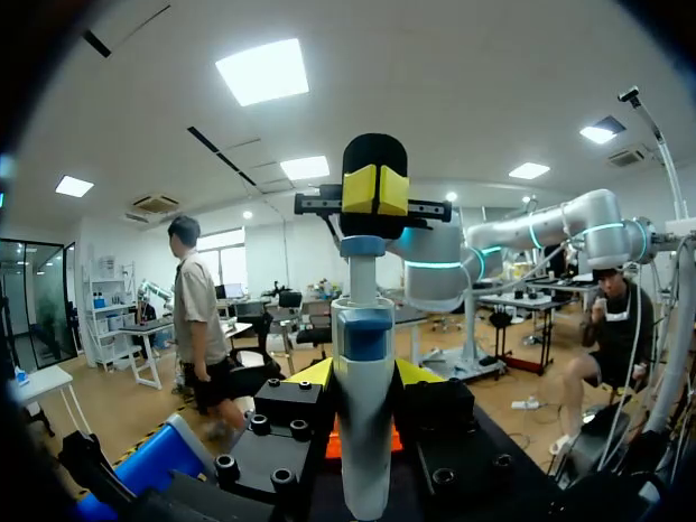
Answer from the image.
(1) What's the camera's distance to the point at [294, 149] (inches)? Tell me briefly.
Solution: The z-distance from the camera to the point at [294, 149] is 100.4 in.
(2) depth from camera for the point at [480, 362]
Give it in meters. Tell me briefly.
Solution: From the lens, the point at [480, 362] is about 2.006 m away.
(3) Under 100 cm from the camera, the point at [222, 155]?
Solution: no
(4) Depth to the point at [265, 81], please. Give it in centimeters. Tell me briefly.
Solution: In camera coordinates, the point at [265, 81] has a depth of 127.8 cm.
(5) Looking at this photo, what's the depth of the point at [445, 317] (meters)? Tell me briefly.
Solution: From the lens, the point at [445, 317] is about 4.481 m away.
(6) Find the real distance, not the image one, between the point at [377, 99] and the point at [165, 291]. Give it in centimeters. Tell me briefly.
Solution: The Euclidean distance from the point at [377, 99] to the point at [165, 291] measures 292.6 cm.
